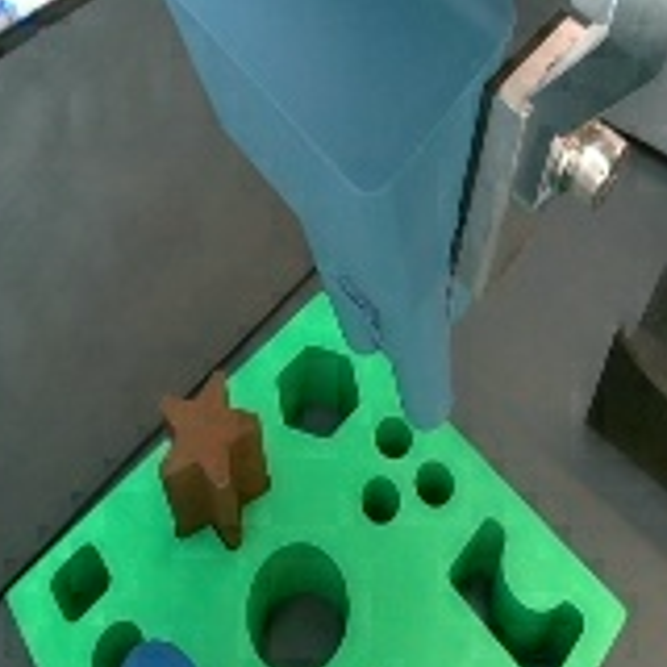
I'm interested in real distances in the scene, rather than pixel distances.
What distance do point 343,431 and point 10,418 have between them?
8.10 inches

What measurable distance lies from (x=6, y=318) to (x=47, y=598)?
132 millimetres

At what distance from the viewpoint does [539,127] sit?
113 millimetres

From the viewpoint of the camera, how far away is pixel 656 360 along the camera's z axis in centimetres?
46.6

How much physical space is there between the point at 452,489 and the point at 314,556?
85 mm

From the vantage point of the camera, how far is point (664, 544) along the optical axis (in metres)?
0.409

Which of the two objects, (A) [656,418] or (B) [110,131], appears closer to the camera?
(A) [656,418]

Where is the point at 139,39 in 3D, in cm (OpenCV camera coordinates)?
(-13.5, -15.4, 44.2)

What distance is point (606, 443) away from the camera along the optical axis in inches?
17.46

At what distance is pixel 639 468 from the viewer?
17.08 inches

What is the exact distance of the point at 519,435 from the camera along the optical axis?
448 millimetres

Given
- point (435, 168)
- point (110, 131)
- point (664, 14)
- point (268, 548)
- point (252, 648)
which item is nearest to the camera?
point (664, 14)

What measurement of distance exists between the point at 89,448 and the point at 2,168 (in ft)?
0.474

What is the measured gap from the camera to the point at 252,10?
0.126m

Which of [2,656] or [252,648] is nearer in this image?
[252,648]

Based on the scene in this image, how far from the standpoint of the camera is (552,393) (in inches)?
18.22

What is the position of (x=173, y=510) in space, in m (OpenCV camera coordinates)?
(-0.084, 0.069, 0.347)

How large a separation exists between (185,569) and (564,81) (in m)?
0.304

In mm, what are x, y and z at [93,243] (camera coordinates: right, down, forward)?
(-159, -45, 428)

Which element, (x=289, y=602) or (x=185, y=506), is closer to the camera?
(x=185, y=506)

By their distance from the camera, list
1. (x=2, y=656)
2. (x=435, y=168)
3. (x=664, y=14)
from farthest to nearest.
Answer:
(x=2, y=656), (x=435, y=168), (x=664, y=14)

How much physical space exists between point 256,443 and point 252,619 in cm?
7.3

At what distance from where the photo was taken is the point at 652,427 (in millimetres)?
411
